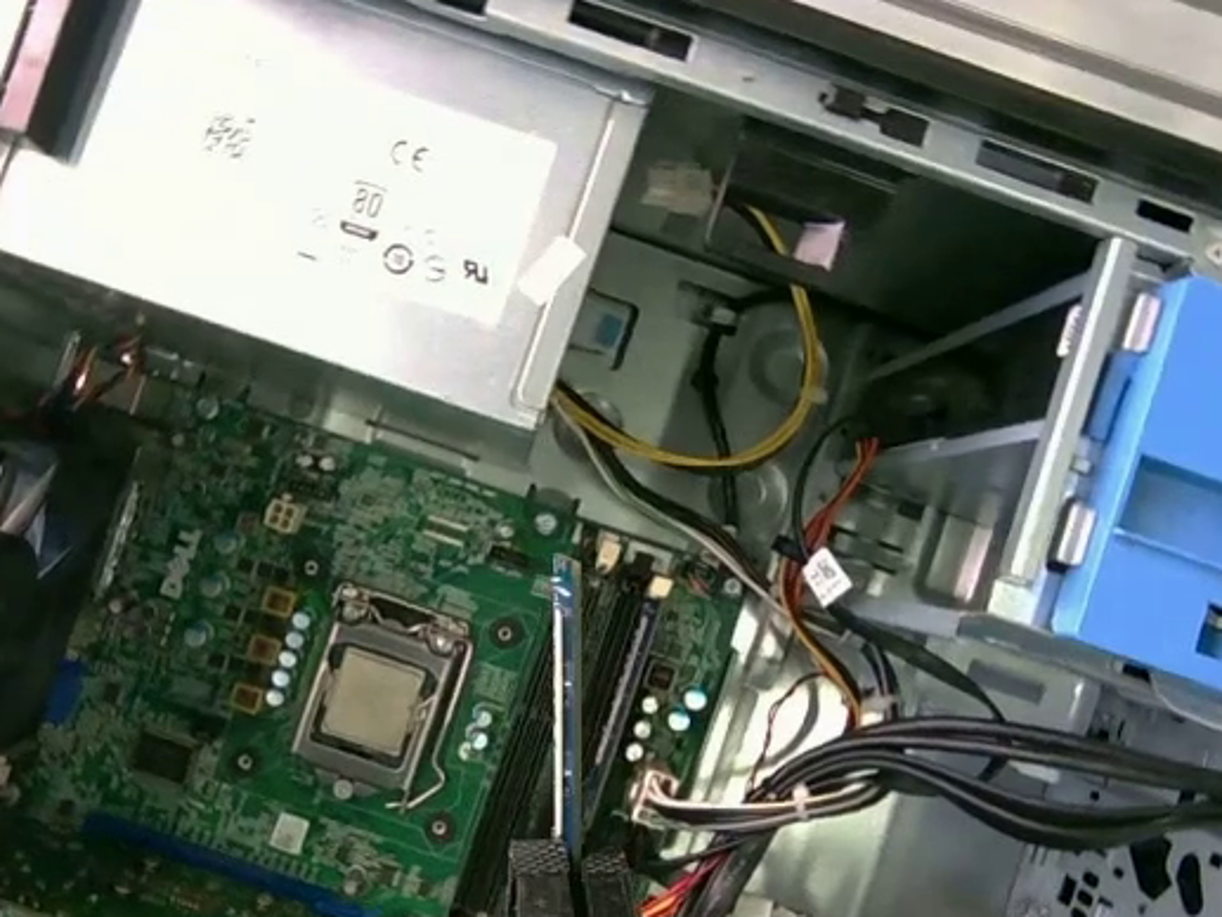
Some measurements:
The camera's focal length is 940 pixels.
### Can you measure the chip socket @ 391,670 to the small white tag @ 828,575? (in meters)
About 0.156 meters

### Could you tell me whether the chip socket @ 391,670 would fit into a gap 0.03 meters wide? True or false?
False

### Could you check which is nearer to the camera, the chip socket @ 391,670 or the small white tag @ 828,575?
The small white tag

